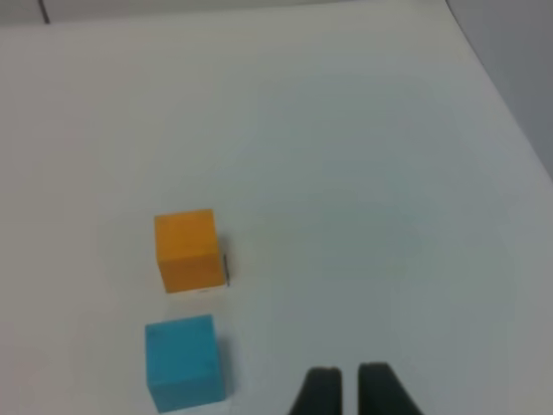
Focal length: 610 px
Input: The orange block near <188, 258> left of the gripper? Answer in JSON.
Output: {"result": true}
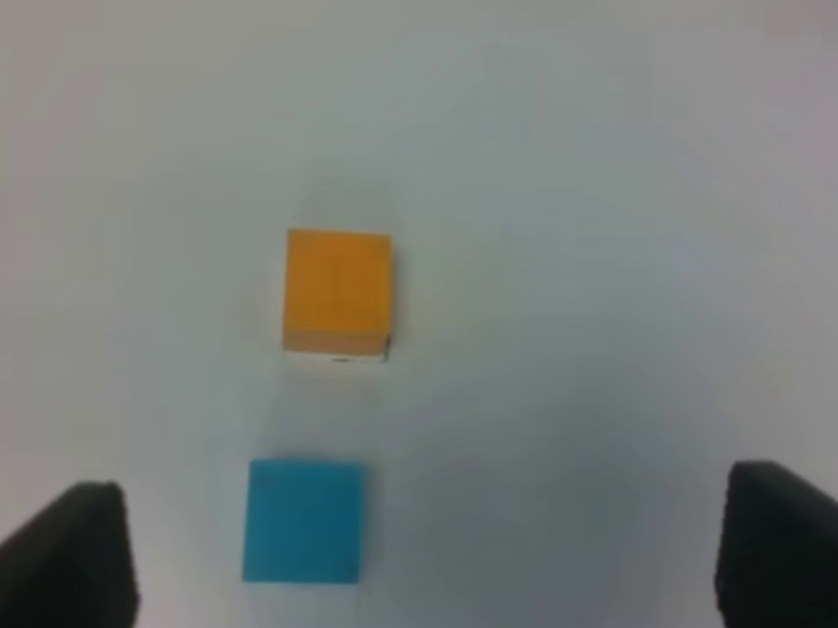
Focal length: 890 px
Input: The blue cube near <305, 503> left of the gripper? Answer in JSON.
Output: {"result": true}
